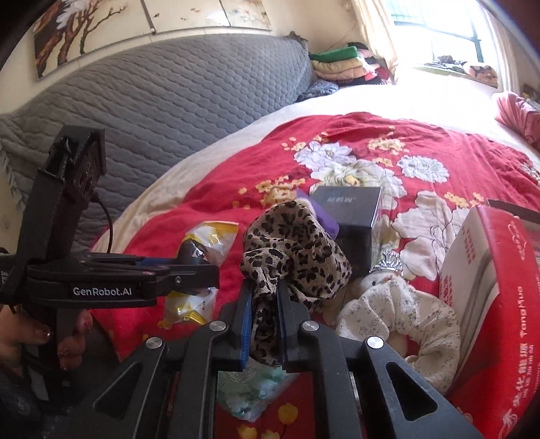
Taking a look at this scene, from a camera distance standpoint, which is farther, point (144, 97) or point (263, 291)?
point (144, 97)

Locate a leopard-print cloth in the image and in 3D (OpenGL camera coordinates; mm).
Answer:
(290, 243), at (16, -8, -135)

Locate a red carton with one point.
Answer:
(496,290)

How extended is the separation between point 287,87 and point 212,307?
133.4 cm

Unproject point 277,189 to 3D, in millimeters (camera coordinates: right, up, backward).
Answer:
(18, 68, -340)

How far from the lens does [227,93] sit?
76.4 cm

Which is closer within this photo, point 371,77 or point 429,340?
point 429,340

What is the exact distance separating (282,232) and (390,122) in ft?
1.717

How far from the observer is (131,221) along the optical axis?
0.421 meters

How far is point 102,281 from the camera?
0.076 meters

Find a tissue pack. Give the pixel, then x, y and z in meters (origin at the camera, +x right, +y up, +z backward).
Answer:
[249,388], at (-0.011, -0.107, -0.112)

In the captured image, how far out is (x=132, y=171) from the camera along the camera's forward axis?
0.520 meters

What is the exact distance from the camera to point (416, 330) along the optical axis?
10.4 centimetres

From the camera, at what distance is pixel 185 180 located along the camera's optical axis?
1.633 ft

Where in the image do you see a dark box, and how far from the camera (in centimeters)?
[351,209], 16.9 centimeters

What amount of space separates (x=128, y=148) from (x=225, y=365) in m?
0.668

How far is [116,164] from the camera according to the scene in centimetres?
47.8

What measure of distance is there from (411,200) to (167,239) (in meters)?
0.365

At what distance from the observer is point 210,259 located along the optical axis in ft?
0.570

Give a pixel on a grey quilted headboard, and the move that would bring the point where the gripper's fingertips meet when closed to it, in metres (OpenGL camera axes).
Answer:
(168, 101), offset (-0.347, 0.496, -0.448)

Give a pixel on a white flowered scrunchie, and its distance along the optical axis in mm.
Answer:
(398, 307), 115 mm

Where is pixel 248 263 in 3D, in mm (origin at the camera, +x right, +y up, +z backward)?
(-10, -18, -115)
